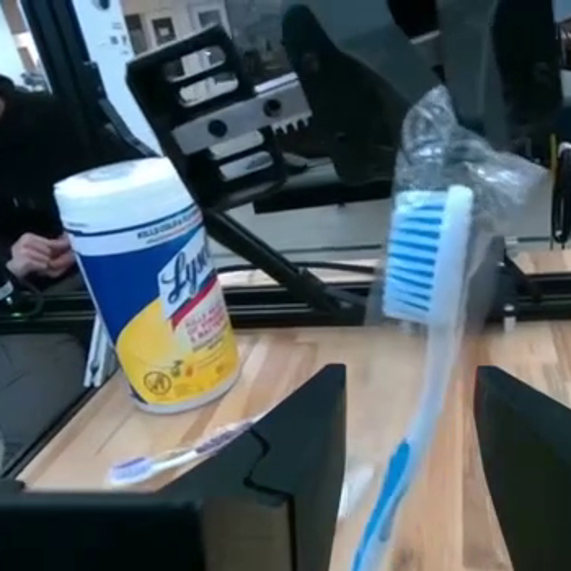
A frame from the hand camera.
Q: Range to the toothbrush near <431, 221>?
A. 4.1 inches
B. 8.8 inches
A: A
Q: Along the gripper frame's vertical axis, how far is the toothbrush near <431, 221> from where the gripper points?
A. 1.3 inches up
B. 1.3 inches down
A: A
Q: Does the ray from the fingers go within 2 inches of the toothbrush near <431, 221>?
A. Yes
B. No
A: A
